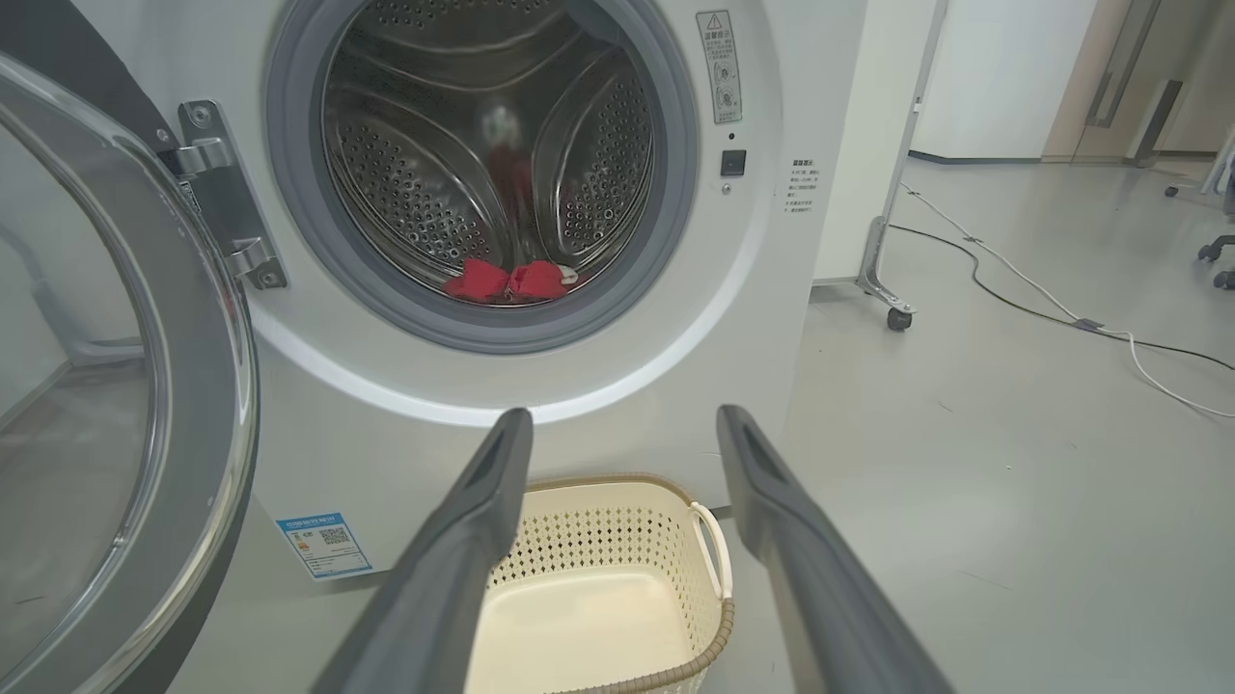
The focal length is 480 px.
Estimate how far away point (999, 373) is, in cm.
89.3
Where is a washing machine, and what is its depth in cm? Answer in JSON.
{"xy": [516, 119], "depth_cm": 58.5}
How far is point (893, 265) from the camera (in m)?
1.366
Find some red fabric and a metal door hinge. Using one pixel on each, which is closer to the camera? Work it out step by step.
Red fabric: at (537, 276), depth ≈ 46.5 cm
Metal door hinge: at (204, 162), depth ≈ 29.5 cm
Comparison: 29.5 < 46.5
Closer to the camera: metal door hinge
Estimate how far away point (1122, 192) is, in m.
2.186
